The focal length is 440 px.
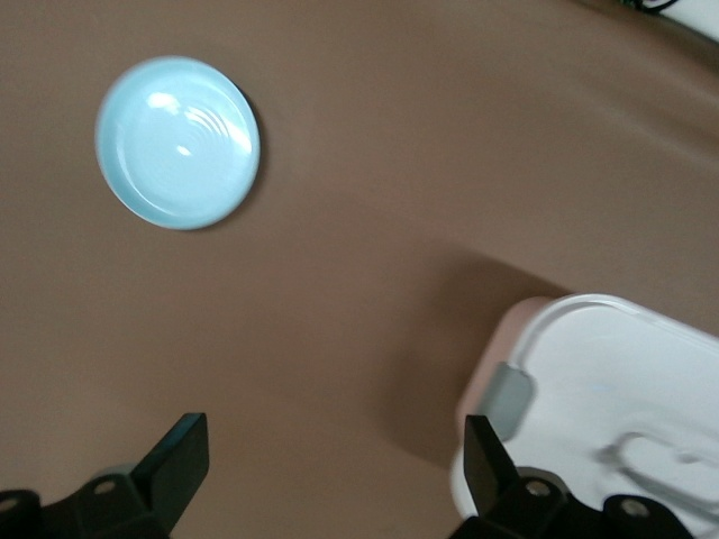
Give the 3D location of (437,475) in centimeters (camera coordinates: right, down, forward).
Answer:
(9.2, 24.8, 53.4)

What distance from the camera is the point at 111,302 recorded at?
20.75 inches

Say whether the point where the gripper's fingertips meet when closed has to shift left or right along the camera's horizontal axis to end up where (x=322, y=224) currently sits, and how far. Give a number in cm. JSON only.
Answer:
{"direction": "left", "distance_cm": 3.6}

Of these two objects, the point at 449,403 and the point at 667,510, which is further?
the point at 449,403

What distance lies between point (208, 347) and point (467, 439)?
1.462ft

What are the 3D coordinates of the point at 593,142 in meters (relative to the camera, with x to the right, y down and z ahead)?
(0.255, -0.146, 0.478)

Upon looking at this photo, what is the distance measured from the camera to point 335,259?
508mm

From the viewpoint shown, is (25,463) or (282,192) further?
(25,463)

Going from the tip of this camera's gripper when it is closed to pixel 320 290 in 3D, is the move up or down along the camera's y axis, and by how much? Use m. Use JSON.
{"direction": "up", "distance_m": 0.043}

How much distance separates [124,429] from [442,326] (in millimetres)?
419

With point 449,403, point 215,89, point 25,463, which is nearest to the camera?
point 215,89

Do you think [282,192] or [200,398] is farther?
[200,398]

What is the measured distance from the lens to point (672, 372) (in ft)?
1.16

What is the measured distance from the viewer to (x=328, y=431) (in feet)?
1.75

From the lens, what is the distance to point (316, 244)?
1.663 ft

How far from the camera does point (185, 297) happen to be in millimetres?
522

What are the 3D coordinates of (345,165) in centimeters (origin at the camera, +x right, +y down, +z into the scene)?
(-2.0, -12.3, 49.4)

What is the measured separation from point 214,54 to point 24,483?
0.59 metres

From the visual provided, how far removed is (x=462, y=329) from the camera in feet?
1.68

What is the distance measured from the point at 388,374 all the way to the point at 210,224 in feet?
0.90

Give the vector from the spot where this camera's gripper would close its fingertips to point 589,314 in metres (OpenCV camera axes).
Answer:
(0.193, -0.029, 0.185)

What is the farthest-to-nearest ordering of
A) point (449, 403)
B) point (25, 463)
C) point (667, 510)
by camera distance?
point (25, 463)
point (449, 403)
point (667, 510)

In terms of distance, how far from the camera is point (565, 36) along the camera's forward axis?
0.47m

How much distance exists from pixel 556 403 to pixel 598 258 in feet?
0.69

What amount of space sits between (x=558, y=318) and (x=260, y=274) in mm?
326

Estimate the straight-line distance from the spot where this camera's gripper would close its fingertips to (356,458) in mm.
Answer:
408

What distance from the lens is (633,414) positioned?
359mm
